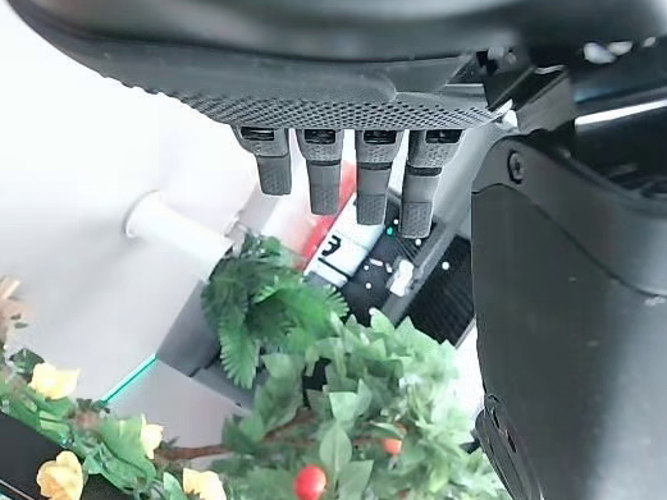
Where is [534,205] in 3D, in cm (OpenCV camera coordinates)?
(3.4, -0.8, 6.5)

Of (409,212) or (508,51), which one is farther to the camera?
(409,212)

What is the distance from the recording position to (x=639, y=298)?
52 millimetres

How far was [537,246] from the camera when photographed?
0.07m

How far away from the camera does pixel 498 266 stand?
0.08 m

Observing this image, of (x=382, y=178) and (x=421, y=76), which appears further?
(x=382, y=178)

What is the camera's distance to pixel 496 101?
0.224ft

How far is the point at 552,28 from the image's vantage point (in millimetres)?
50

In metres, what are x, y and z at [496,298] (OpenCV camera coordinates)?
(0.035, 0.010, 0.084)

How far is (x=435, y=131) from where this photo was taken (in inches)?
4.94

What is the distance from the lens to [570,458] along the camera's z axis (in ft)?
0.23

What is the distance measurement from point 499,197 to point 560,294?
2.1 centimetres

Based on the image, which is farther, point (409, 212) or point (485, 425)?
point (409, 212)

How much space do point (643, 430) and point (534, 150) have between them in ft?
0.16

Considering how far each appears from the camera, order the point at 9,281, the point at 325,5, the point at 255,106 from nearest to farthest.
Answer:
the point at 325,5, the point at 255,106, the point at 9,281

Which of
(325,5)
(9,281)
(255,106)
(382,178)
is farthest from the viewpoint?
(9,281)

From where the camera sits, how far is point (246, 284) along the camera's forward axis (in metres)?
1.53

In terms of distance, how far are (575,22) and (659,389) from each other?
5.4 centimetres

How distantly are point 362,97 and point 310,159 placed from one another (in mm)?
102

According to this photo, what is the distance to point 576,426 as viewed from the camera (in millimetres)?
66

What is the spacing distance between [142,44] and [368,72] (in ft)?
0.11

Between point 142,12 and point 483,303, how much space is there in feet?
0.28

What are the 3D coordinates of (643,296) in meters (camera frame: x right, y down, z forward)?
(0.041, 0.006, 0.051)
